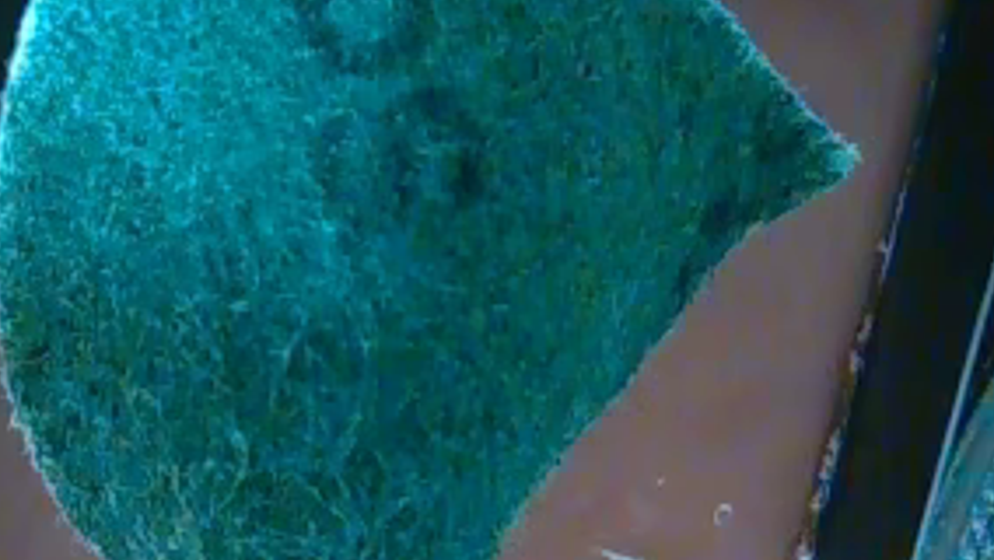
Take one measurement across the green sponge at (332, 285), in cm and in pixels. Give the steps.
Physical size ≈ 4.6 cm
Edges: (16, 56), (561, 450)
Size in pixels = √((561 - 16)² + (450 - 56)²) = 673 px
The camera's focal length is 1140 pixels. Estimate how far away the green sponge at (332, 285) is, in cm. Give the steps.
Distance = focal length · physical size / size in pixels = 1140 · 4.6 / 673 = 7.8 cm
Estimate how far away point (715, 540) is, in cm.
22.3
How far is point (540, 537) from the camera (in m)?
0.23
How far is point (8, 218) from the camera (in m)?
0.08
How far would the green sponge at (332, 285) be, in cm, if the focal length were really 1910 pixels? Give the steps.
Distance = focal length · physical size / size in pixels = 1910 · 4.6 / 673 = 13.1 cm
